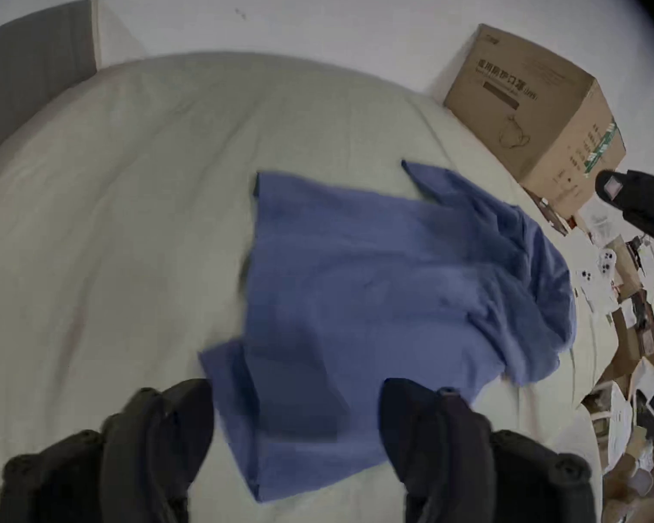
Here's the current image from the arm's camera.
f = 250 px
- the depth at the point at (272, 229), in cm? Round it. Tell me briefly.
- The distance between the lens and the point at (272, 229) is 20 centimetres.
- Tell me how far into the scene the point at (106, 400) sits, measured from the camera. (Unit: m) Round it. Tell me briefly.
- In this image, the depth of the point at (106, 400) is roughly 0.09 metres.
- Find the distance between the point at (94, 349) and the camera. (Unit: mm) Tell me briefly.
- The point at (94, 349) sits 102 millimetres from the camera.
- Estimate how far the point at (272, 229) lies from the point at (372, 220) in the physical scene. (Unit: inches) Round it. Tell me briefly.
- As the crow flies, the point at (372, 220) to the point at (272, 229) is 4 inches.
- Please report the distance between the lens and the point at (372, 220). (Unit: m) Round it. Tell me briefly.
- The distance between the lens and the point at (372, 220) is 0.24 metres.
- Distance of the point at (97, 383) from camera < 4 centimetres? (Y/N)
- N
